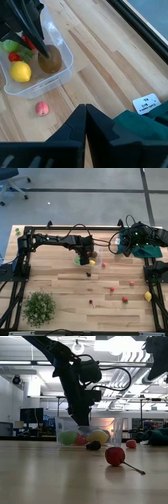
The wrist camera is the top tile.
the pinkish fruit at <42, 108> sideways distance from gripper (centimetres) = left 7.4
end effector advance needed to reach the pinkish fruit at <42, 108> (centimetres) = 19.4
